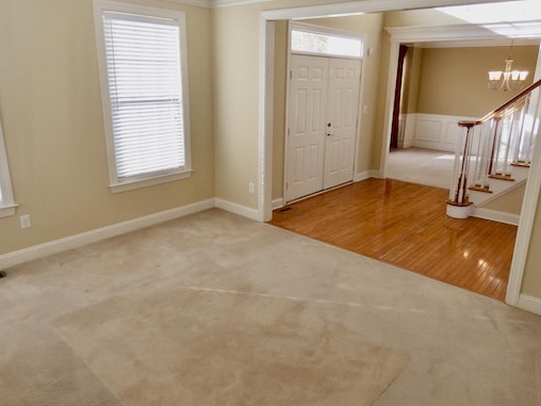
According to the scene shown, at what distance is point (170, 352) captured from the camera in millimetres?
2544

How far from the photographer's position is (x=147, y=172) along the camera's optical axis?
14.8 feet

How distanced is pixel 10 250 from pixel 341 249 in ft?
10.4

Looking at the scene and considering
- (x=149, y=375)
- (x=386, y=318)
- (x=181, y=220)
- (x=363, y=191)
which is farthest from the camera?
(x=363, y=191)

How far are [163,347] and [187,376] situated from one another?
1.10ft

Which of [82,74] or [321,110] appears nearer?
[82,74]

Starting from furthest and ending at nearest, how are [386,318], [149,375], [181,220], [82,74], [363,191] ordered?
[363,191] > [181,220] > [82,74] > [386,318] > [149,375]

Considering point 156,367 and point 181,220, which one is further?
point 181,220

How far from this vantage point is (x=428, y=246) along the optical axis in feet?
13.8

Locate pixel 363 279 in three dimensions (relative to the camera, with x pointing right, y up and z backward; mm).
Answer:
(829, -681, -3500)

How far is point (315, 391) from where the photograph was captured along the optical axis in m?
2.24

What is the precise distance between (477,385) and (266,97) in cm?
340

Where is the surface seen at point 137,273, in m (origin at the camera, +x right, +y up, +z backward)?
(-1.20, -0.63, -3.54)

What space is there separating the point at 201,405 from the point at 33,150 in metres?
2.78

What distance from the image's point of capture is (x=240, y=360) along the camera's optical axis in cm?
248

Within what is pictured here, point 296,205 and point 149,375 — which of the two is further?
point 296,205

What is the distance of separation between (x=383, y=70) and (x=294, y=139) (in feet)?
8.01

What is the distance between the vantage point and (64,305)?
305 centimetres

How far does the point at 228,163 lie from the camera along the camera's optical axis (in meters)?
5.11

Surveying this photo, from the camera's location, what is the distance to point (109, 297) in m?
3.15

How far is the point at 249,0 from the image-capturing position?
4309 millimetres

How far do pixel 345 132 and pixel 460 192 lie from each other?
79.0 inches

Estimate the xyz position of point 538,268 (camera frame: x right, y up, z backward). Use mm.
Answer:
(2027, -490, -2973)
